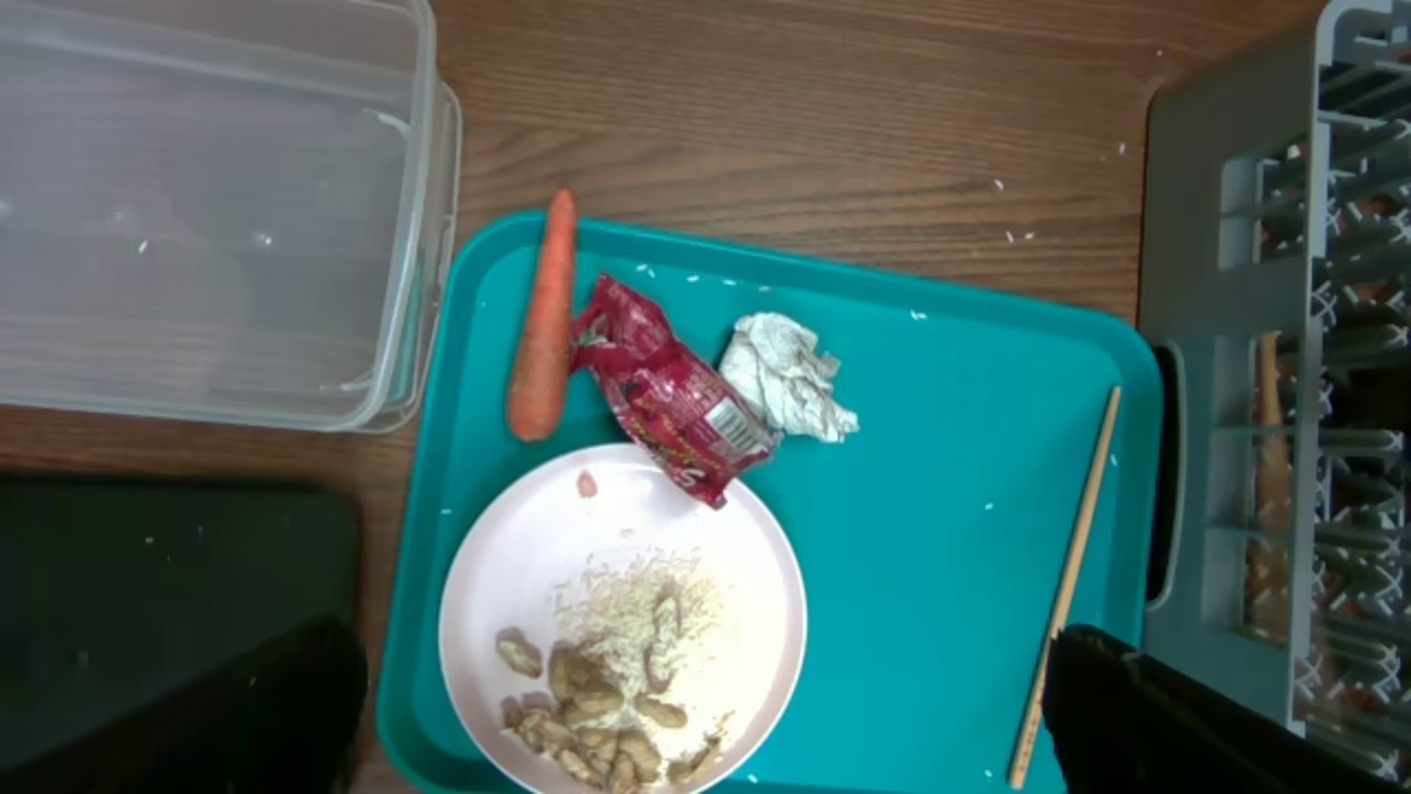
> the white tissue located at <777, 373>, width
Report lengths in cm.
The white tissue located at <777, 373>: about 4.2cm.
